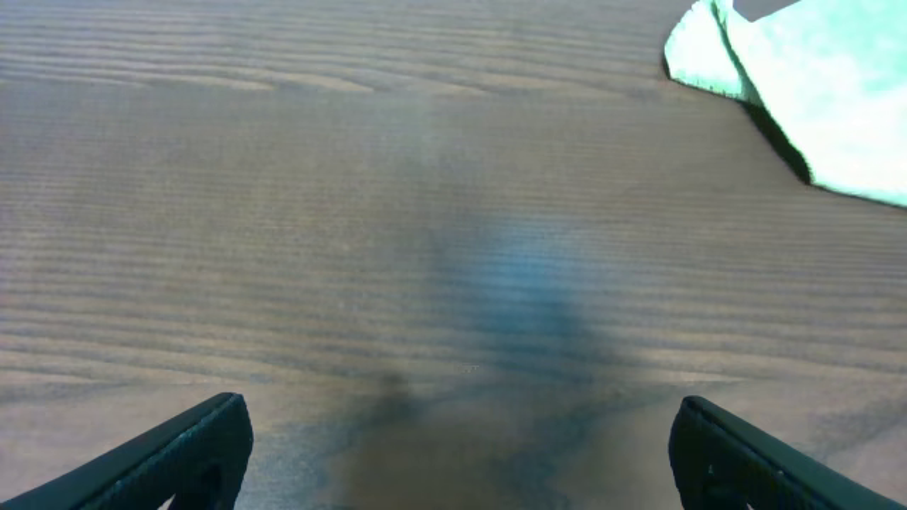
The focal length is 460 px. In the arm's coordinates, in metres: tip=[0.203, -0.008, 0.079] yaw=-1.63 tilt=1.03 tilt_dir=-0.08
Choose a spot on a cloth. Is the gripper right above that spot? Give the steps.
Cloth: at (811, 63)
Where the gripper would land: (442, 476)
Offset right in the image: about 0.244 m
Offset up in the image: about 0.258 m
Image right, in the arm's axes = (cos(yaw), sin(yaw)) = (cos(-1.63), sin(-1.63)) = (-0.059, -0.998)
Image up, in the arm's axes = (-sin(yaw), cos(yaw)) = (0.998, -0.059)
Move = offset right * image right + offset up * image up = 0.244 * (-0.059, -0.998) + 0.258 * (0.998, -0.059) = (0.243, -0.259) m
New position = tip + move = (0.203, -0.008) + (0.243, -0.259) = (0.446, -0.267) m
Distance to move = sqrt(0.243^2 + (-0.259)^2) = 0.355 m
Lined up (within 0.02 m)? 0.355 >= 0.02, so no
